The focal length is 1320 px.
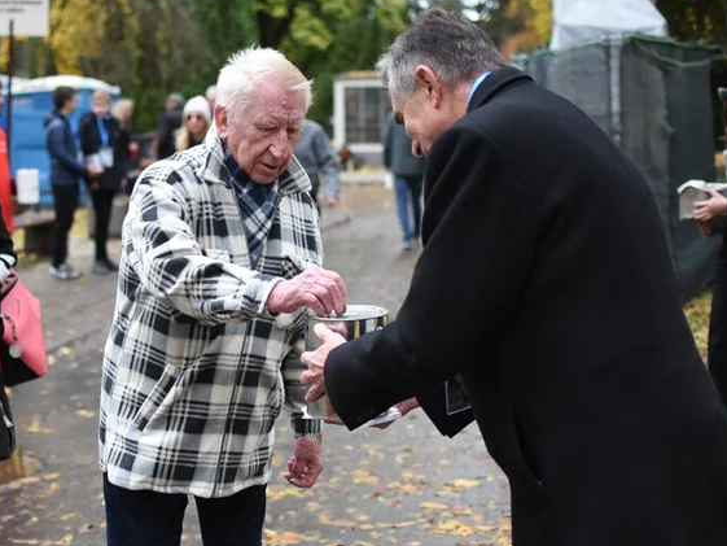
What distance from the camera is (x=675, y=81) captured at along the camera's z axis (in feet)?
40.5

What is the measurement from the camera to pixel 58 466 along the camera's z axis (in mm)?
7559

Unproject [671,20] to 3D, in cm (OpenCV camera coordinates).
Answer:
(365, -300, 1625)

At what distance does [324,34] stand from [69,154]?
23.8 m

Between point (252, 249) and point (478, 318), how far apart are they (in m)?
1.05

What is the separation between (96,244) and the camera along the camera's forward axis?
50.7 feet

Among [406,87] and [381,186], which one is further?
[381,186]

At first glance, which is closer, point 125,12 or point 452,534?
point 452,534

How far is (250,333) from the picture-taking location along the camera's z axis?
12.4 ft

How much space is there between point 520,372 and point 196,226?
1.15m

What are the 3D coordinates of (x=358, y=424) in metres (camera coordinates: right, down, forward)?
(-0.01, 0.38, 3.30)

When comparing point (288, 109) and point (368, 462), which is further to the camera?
point (368, 462)

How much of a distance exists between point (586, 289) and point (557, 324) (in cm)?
10

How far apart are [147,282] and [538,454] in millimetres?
1202

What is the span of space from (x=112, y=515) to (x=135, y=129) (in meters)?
28.8

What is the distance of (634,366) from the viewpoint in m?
2.87

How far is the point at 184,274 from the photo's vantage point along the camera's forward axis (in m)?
3.43

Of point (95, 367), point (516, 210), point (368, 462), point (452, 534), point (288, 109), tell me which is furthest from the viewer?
point (95, 367)

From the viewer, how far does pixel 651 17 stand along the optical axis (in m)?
14.7

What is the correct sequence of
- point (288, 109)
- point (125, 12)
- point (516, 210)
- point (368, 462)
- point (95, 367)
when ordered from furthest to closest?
point (125, 12) → point (95, 367) → point (368, 462) → point (288, 109) → point (516, 210)

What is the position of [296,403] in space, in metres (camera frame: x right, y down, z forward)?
(-0.20, 0.39, 3.95)

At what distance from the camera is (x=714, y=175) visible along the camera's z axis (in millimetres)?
12884

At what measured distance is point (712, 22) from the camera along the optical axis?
47.3 feet
